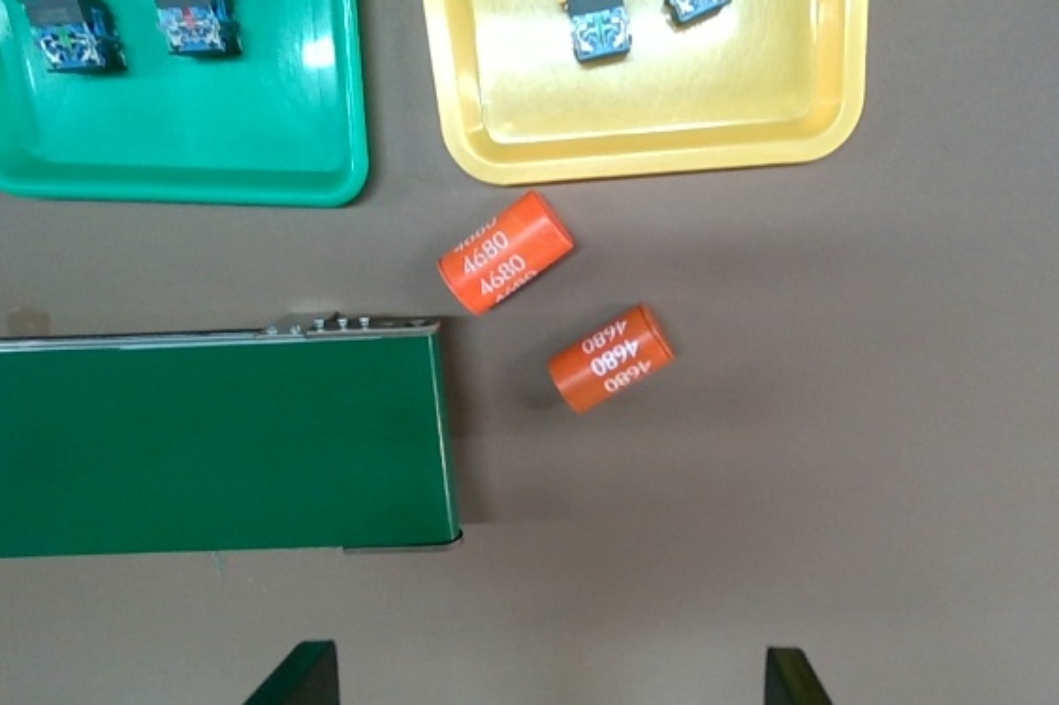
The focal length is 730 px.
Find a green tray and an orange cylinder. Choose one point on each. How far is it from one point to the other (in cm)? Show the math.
Green tray: pixel (260, 128), depth ≈ 47.8 cm
Orange cylinder: pixel (503, 256), depth ≈ 47.7 cm
Offset across the image ≈ 18.3 cm
Depth offset = 47.8 − 47.7 = 0.1 cm
Distance = √(offset across the image² + depth offset²) = √(18.3² + 0.1²) = 18.3 cm
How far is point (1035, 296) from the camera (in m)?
0.523
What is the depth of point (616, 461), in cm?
56.5
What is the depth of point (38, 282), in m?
0.511
